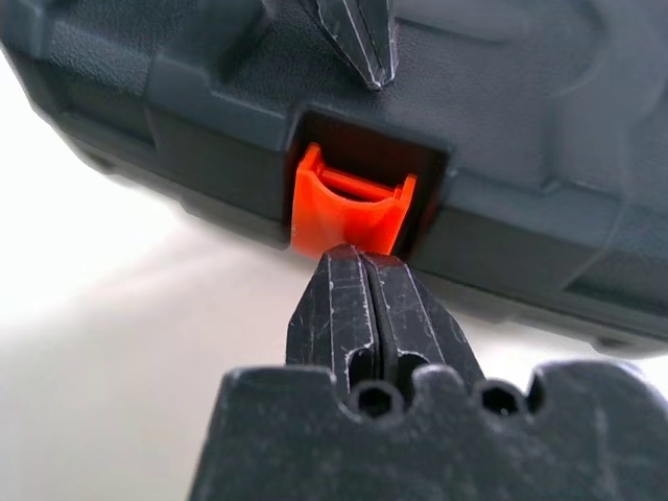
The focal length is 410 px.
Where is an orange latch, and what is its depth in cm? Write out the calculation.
Pixel: (350, 209)
Endpoints: (294, 194), (400, 229)
Size in pixels = √((400 − 294)² + (229 − 194)²) = 112 px
Actual size ≈ 2.6 cm
Depth = focal length × actual size / size in pixels = 410 × 2.6 / 112 = 9.5 cm
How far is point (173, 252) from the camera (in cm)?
13.3
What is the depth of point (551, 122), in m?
0.100
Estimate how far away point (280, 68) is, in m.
0.098
